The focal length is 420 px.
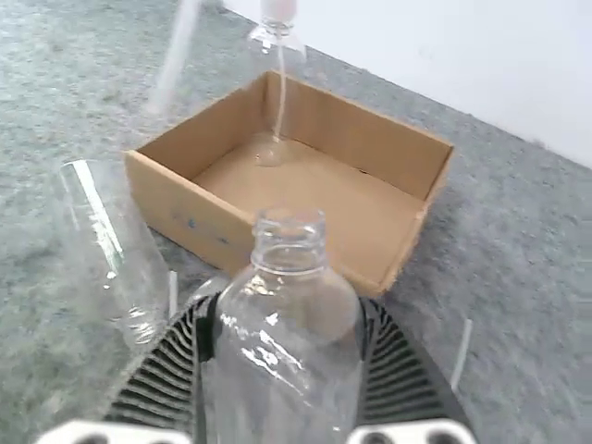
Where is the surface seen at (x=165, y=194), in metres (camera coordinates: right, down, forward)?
(-0.085, -0.017, 0.256)

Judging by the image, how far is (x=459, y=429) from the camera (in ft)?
0.254

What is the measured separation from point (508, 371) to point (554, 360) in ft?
0.120

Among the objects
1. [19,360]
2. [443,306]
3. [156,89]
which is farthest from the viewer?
[156,89]

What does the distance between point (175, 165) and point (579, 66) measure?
15.04 inches

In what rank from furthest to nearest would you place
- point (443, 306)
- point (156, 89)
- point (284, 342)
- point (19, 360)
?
1. point (156, 89)
2. point (443, 306)
3. point (19, 360)
4. point (284, 342)

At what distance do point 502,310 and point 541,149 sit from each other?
22.0cm

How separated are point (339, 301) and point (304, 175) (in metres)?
0.256

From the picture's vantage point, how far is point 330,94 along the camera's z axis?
0.349 m

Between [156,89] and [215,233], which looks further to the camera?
[156,89]

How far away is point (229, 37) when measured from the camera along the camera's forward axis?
54.6 centimetres

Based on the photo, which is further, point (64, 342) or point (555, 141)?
point (555, 141)

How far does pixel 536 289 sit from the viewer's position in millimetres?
307

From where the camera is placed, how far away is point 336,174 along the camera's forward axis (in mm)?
371

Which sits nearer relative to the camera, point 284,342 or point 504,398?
point 284,342

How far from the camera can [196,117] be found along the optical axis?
307mm

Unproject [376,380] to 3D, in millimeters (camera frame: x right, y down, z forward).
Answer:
(16, 36, 95)

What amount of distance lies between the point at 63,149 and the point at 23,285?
0.141 meters

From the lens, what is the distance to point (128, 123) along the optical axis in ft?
1.244

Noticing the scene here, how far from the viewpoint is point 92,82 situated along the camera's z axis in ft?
1.373

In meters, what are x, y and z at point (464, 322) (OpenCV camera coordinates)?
(0.106, 0.065, 0.276)

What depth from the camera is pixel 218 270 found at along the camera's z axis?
27.3cm

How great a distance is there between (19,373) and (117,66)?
0.349 m
